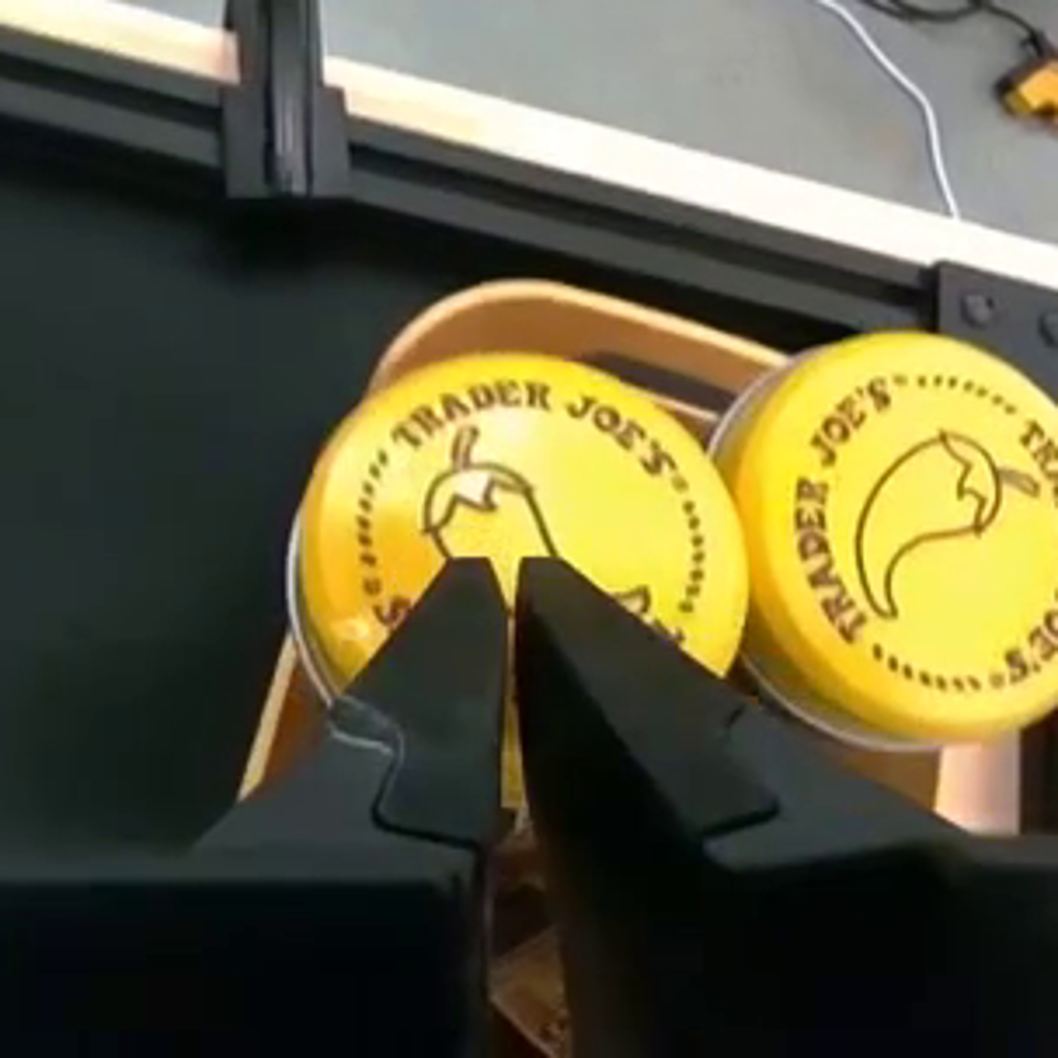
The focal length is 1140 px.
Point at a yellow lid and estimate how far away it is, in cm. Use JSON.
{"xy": [924, 502], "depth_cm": 12.8}
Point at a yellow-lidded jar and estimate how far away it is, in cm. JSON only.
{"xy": [506, 461], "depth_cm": 11.1}
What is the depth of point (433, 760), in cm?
6.7
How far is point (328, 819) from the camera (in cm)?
6.0
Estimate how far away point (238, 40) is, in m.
0.238
